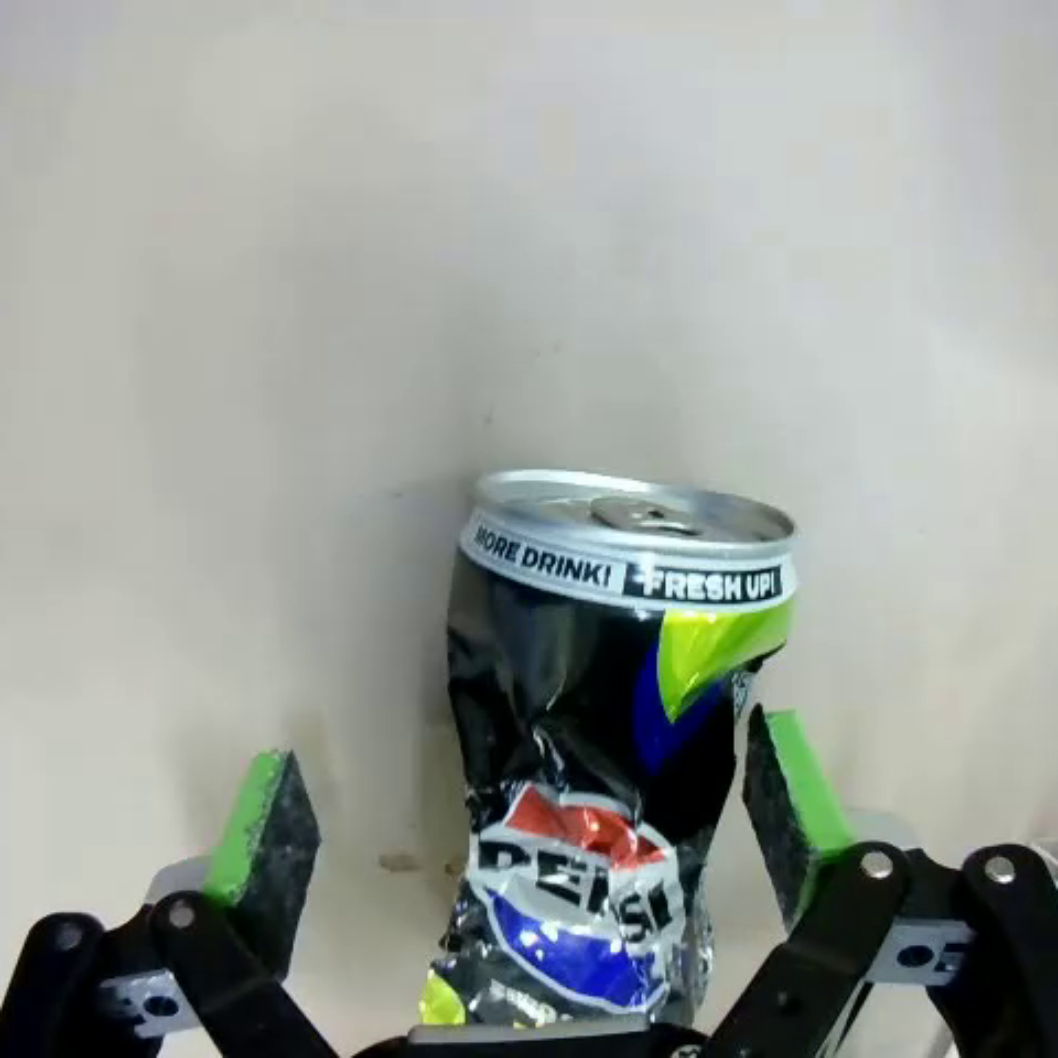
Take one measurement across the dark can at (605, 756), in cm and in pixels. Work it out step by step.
Real size ≈ 4.5 cm
Edge pixels: (460, 741), (734, 771)
Apparent size = √((734 − 460)² + (771 − 741)²) = 276 px
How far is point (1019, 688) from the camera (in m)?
0.161
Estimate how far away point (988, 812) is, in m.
0.169
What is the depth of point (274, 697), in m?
0.170
